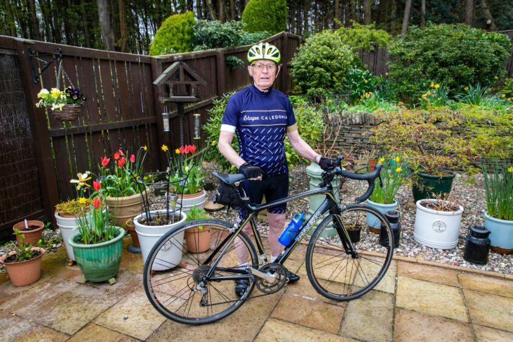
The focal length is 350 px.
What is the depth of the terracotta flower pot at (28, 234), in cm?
325.8
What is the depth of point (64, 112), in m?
3.154
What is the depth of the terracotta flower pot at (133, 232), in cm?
336.5
